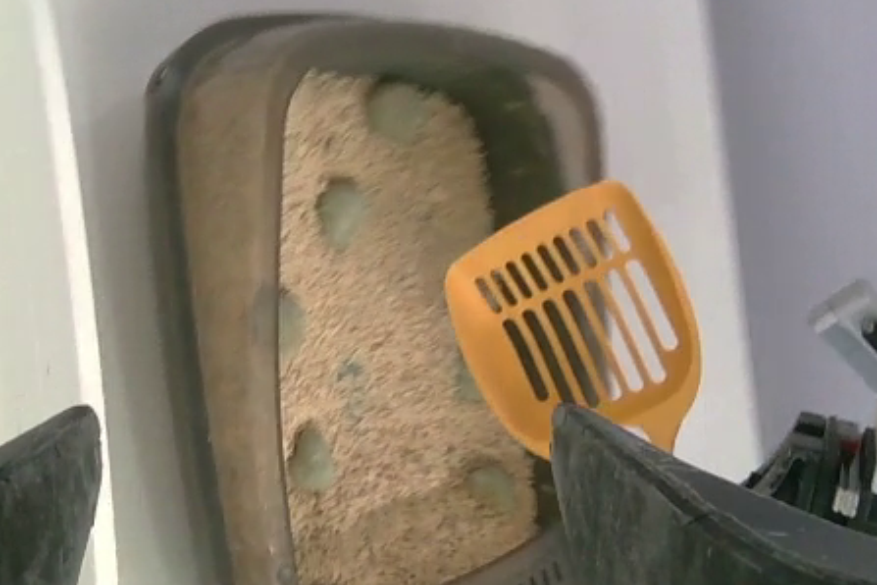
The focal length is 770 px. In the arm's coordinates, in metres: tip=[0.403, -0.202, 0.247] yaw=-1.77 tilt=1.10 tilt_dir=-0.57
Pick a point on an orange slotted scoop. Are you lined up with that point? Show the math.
Orange slotted scoop: pixel (571, 309)
Where the gripper would land, going straight down: (28, 421)
Error right in the picture ~ 0.209 m
Error up in the picture ~ 0.050 m
Picture right, in the arm's axes = (cos(yaw), sin(yaw)) = (cos(-1.77), sin(-1.77)) = (-0.198, -0.980)
Picture up, in the arm's axes = (-sin(yaw), cos(yaw)) = (0.980, -0.198)
Move = error right * picture right + error up * picture up = 0.209 * (-0.198, -0.980) + 0.050 * (0.980, -0.198) = (0.008, -0.215) m
Target = tip + move = (0.403, -0.202) + (0.008, -0.215) = (0.411, -0.417) m
Length of the move = sqrt(0.008**2 + (-0.215)**2) = 0.215 m
Lined up (within 0.02 m)? 0.215 >= 0.02, so no
